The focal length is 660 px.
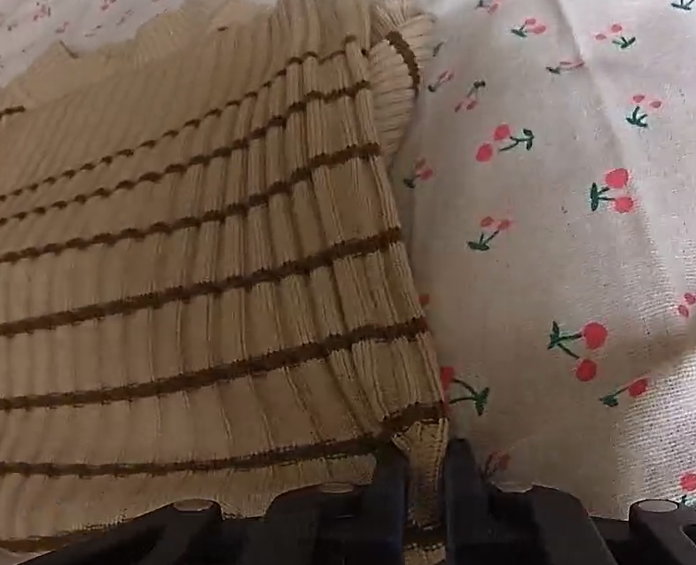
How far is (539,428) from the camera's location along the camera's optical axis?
141 mm

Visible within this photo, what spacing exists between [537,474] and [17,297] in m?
0.197

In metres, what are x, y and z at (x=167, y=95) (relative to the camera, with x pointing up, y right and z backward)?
(0.083, -0.082, -0.281)

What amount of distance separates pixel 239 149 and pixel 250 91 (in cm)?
3.3

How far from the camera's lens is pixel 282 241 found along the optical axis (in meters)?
0.194

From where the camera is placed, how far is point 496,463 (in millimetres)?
141

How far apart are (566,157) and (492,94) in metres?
0.042

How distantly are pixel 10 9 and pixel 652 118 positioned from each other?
2.145 ft

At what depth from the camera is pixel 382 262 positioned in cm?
17.8

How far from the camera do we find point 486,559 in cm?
8.5

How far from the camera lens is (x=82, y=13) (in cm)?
42.9

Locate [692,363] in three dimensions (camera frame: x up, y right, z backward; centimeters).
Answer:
(-1.7, 7.1, -12.3)

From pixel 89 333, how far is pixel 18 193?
0.116 metres

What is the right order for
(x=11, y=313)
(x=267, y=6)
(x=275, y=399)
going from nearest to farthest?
(x=275, y=399), (x=11, y=313), (x=267, y=6)

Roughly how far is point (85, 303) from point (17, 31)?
0.368 m

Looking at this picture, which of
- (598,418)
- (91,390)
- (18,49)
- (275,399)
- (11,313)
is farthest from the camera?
(18,49)

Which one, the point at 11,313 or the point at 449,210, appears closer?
the point at 449,210

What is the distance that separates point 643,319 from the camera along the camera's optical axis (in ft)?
0.465

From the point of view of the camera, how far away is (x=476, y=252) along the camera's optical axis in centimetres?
17.7

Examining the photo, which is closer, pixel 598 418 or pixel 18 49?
pixel 598 418

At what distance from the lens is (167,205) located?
8.92 inches

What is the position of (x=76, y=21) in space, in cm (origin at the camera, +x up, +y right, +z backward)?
(18.9, -20.2, -42.9)
